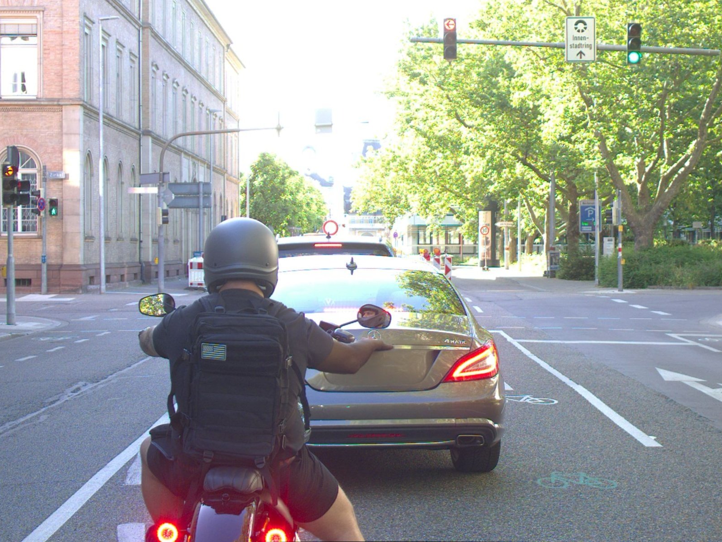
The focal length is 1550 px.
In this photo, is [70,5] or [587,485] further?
[70,5]

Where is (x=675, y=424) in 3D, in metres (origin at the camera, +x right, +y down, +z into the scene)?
(2.71, 1.32, 13.32)

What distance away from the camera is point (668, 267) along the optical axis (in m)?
54.6

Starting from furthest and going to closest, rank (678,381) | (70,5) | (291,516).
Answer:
(70,5), (678,381), (291,516)

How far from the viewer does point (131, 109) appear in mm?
55294

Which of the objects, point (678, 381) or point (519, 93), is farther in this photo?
point (519, 93)

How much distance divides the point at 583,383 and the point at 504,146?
56.7 metres

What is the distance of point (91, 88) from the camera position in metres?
48.4

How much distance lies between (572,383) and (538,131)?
53574 mm

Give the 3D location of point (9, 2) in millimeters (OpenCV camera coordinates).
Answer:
(-10975, -8319, 48459)

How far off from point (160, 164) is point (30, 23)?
512 inches

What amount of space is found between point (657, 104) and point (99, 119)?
18416mm

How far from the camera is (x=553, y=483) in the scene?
994cm

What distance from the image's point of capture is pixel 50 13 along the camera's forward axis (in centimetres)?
4840

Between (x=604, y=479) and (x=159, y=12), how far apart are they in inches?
2077

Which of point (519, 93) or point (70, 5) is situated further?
point (519, 93)

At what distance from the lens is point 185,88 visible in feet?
222

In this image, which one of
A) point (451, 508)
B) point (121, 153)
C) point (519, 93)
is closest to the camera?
point (451, 508)

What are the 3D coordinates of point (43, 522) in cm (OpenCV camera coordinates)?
(-180, 141, 879)

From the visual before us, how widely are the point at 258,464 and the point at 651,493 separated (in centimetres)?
523

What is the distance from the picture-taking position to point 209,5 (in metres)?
75.8

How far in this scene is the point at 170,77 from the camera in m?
63.5

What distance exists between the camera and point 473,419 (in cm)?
915
